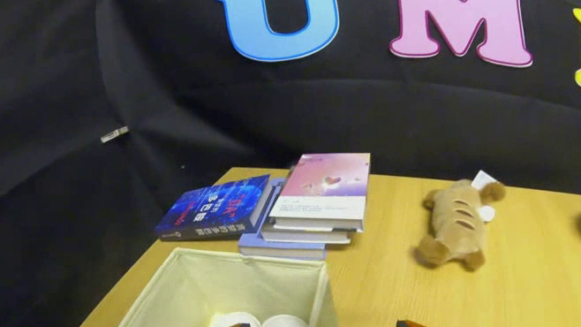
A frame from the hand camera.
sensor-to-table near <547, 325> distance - 220 mm.
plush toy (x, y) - <455, 224>
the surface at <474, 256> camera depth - 365 mm.
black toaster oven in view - Nope.
